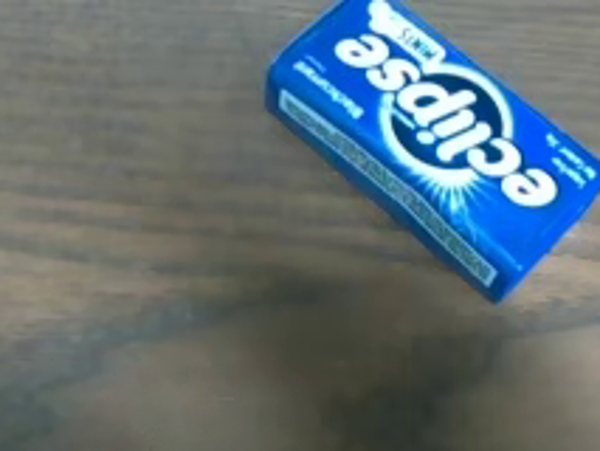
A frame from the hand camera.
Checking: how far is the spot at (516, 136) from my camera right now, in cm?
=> Estimated at 21.3cm.
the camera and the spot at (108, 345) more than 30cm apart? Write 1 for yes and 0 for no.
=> 0
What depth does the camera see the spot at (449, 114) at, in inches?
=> I'd say 8.5in.
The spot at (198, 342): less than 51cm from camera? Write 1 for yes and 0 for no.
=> 1
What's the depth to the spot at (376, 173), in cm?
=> That's 21.6cm.
